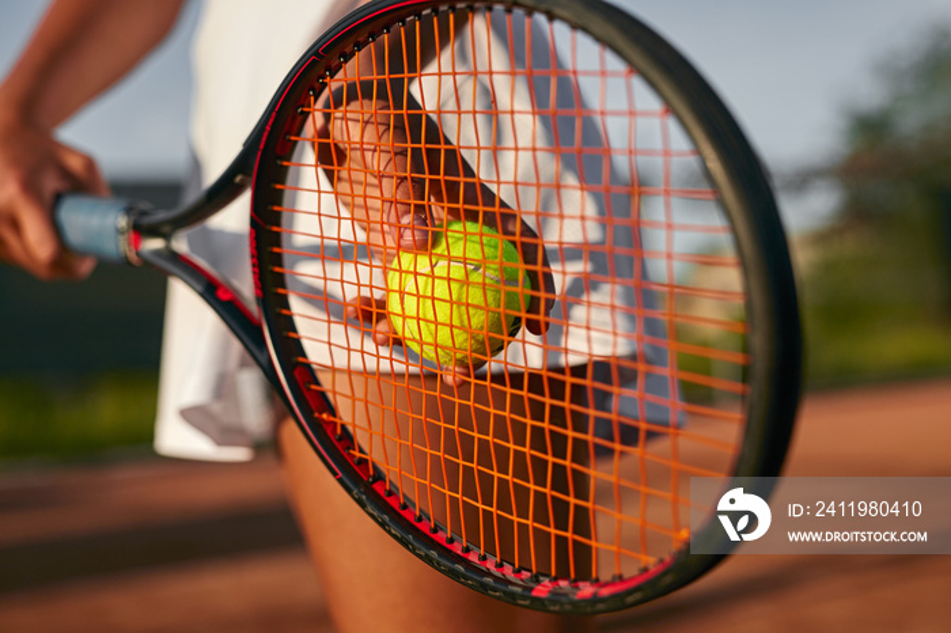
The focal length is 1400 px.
- Width across the tennis ball at pixel (x=458, y=295), please. Answer in millimeters. Format: JSON
- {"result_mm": 65}
- closer one? the blue grip tape / the tennis ball at pixel (x=458, y=295)
Format: JSON
- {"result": "tennis ball"}
- I'm about to grab the blue grip tape. How wide is it? Answer in millimeters. Format: JSON
- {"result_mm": 36}
